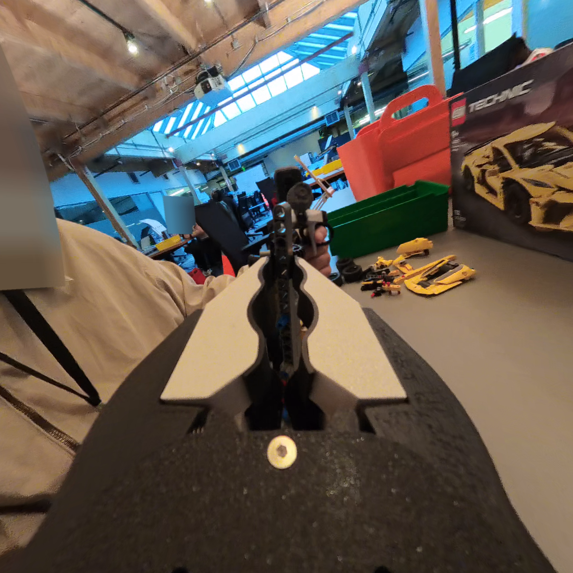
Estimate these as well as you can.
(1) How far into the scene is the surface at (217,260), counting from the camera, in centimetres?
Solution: Around 395cm.
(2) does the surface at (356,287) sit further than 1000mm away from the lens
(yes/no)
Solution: No.
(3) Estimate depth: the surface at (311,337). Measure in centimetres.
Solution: Around 8cm.
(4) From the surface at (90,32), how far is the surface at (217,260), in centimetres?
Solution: Around 330cm.
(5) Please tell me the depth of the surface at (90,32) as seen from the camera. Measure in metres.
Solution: Around 3.11m.
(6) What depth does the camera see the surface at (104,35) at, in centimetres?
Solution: Around 322cm.
